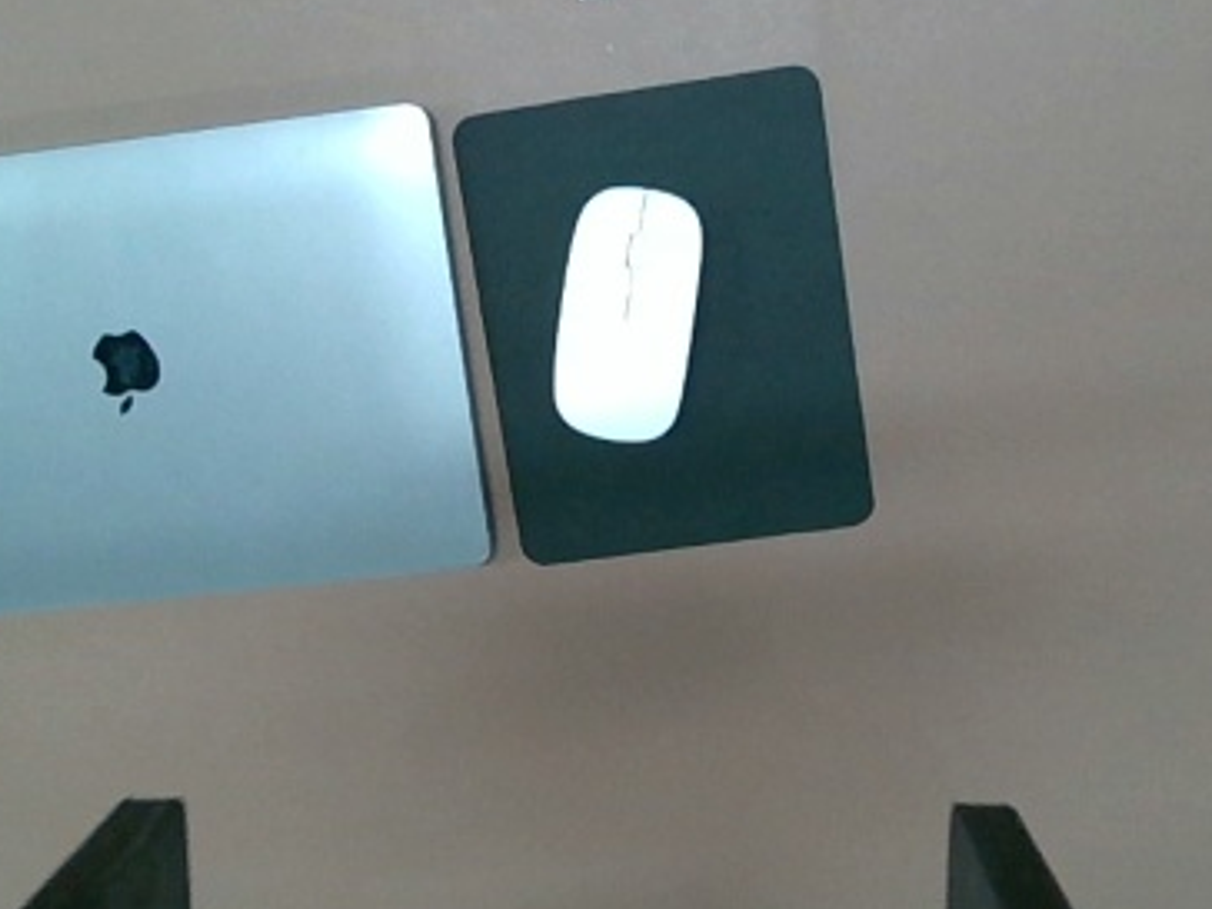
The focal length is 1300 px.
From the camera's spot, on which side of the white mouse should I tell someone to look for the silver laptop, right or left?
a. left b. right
a
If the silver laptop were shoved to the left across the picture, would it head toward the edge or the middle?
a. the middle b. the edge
b
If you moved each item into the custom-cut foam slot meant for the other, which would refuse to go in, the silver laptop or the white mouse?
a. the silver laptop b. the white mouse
a
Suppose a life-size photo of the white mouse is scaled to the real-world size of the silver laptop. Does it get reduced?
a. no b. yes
a
